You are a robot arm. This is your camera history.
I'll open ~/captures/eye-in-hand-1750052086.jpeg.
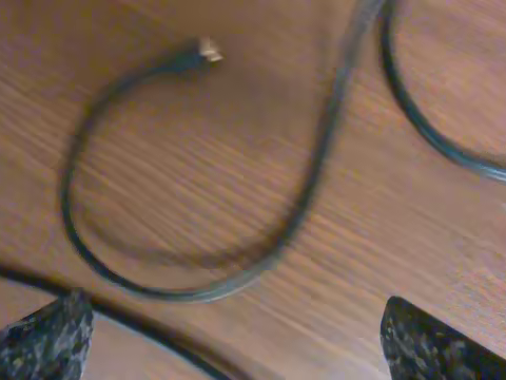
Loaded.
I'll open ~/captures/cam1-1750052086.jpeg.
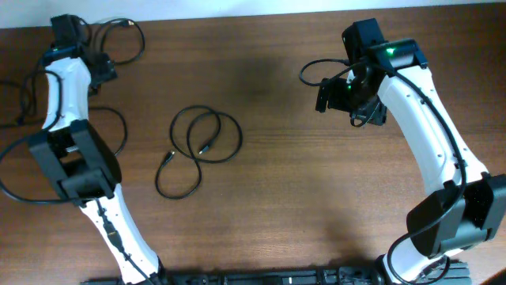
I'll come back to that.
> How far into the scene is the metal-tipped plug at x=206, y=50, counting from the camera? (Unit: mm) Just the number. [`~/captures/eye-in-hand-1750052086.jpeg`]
183
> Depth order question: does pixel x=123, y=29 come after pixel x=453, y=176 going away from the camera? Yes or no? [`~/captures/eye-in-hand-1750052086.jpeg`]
Yes
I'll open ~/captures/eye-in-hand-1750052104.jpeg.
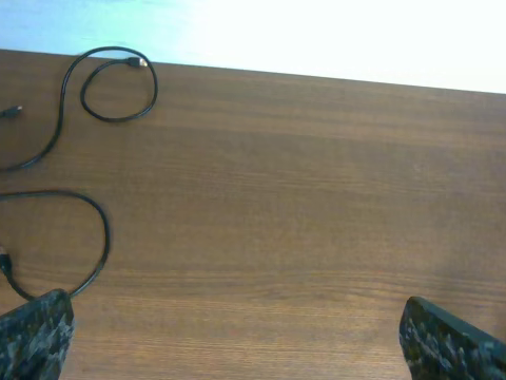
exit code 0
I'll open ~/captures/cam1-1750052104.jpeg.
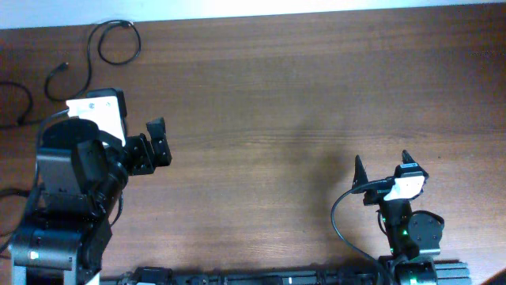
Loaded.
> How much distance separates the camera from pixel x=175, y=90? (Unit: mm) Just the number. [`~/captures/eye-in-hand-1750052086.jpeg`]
184
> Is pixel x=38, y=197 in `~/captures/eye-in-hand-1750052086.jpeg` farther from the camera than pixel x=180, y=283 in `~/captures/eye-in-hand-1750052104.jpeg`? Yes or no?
No
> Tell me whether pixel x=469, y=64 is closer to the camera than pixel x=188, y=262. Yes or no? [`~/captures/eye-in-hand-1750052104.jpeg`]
No
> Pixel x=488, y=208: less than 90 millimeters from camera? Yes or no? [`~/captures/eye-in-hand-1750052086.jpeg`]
No
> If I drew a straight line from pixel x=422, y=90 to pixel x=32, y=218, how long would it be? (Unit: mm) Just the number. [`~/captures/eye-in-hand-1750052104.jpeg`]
718
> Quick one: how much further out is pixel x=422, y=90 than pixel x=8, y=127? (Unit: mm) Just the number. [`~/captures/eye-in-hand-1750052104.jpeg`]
149
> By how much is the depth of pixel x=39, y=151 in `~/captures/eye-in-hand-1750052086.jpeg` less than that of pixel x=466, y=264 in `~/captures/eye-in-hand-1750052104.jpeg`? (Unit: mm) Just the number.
315
